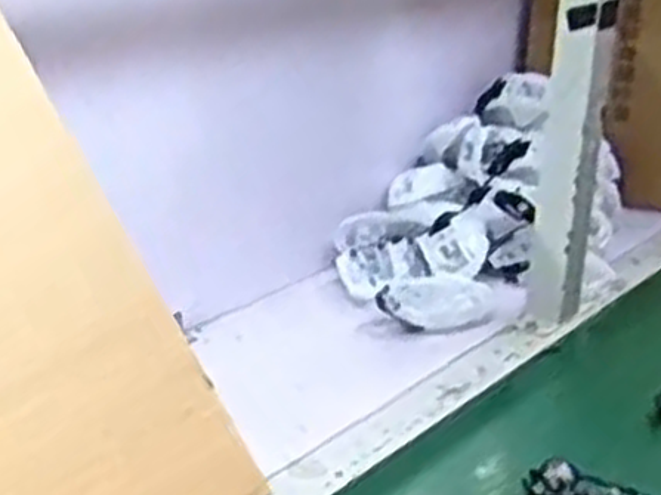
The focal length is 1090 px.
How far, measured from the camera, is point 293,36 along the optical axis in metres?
1.262

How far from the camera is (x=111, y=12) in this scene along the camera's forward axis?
1.283m

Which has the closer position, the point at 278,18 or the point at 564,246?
the point at 564,246

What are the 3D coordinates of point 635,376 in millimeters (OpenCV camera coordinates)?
(328, 144, 1268)

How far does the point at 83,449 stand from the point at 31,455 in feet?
0.073

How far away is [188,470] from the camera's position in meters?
0.455

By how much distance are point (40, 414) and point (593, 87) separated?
2.435 feet

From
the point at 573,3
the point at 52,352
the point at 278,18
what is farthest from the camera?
the point at 278,18

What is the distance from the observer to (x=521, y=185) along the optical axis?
1.180 m

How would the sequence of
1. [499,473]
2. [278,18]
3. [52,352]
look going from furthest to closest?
[278,18], [499,473], [52,352]

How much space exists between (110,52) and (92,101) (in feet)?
0.217

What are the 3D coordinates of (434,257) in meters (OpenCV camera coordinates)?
(0.103, 0.012, 1.161)

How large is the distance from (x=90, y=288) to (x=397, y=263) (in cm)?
73.0

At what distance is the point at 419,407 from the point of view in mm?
930

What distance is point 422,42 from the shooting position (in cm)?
129.0

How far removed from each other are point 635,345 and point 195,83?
1.912 ft

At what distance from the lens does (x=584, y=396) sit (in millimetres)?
1142

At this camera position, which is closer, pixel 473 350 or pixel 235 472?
pixel 235 472

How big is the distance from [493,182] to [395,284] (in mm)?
205

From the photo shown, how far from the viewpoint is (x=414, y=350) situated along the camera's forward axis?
3.383 feet

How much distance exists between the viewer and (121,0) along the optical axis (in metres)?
1.270

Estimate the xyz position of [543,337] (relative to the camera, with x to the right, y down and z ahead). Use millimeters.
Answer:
(197, 87, 1082)

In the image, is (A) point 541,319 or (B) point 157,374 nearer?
(B) point 157,374
